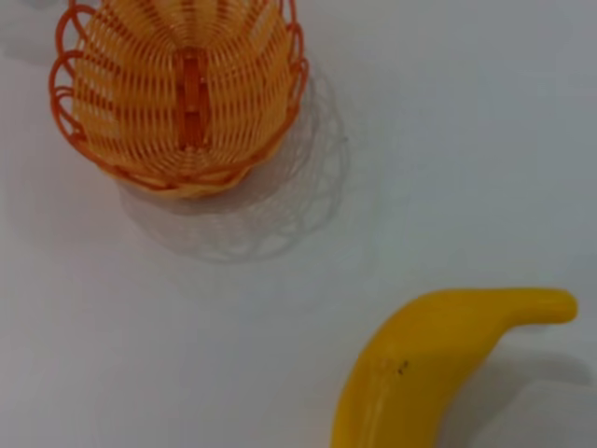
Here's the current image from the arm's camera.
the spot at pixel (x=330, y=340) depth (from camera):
24.5 centimetres
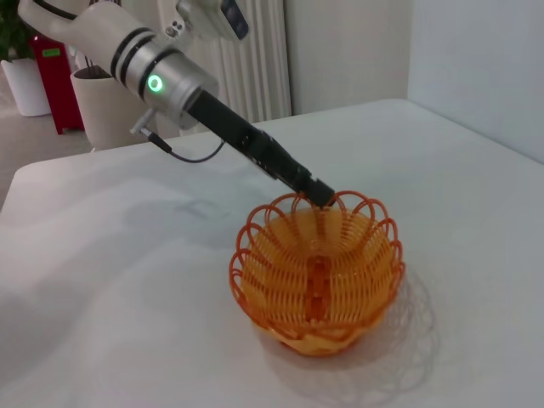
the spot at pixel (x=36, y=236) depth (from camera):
52.5 centimetres
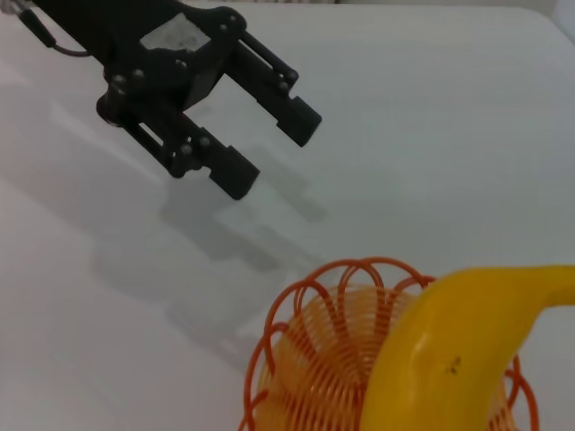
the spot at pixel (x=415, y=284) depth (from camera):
32.6 centimetres
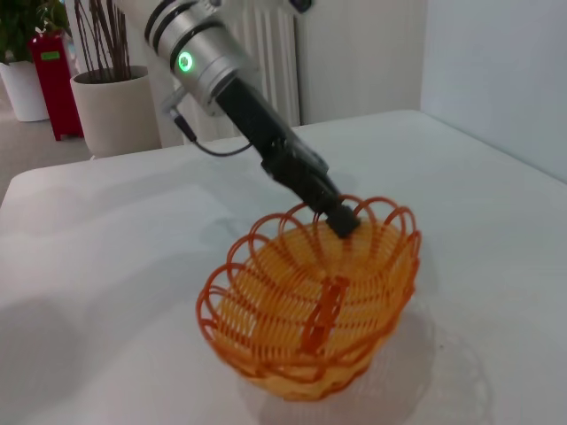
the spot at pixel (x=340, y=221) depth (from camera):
40.7 centimetres
